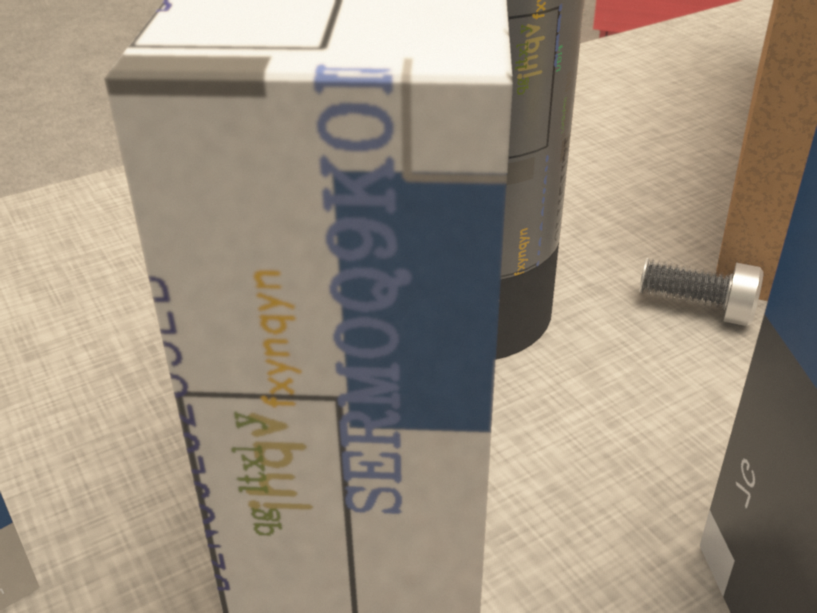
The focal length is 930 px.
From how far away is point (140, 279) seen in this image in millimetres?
421

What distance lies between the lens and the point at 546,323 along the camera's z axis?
386mm

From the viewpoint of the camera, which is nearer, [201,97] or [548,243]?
[201,97]

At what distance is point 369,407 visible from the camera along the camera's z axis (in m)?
0.157

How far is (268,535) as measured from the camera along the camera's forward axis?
179mm

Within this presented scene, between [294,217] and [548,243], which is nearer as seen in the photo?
[294,217]

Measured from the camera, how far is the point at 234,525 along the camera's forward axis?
17.8 cm

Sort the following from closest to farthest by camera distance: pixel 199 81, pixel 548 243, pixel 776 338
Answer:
pixel 199 81
pixel 776 338
pixel 548 243

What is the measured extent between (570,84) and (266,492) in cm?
20.4

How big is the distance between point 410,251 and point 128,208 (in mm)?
364

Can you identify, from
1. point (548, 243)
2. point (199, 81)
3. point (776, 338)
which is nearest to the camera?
point (199, 81)

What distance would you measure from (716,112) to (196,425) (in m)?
0.464

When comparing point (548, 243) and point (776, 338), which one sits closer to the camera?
point (776, 338)

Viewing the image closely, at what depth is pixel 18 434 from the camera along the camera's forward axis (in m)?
0.344

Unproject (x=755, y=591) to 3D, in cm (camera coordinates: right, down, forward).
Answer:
(9.7, 8.0, 26.2)

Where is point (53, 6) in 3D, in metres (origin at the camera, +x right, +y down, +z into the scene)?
(-1.018, -0.860, 2.680)

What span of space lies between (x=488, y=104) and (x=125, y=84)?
0.048 metres

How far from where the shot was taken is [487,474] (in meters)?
0.166

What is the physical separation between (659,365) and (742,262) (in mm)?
65

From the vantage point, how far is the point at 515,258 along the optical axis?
347 millimetres

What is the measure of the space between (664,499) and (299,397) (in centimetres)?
19.7

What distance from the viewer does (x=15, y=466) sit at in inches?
13.05

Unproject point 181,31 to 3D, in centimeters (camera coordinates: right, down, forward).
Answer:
(-3.3, -4.0, 13.4)
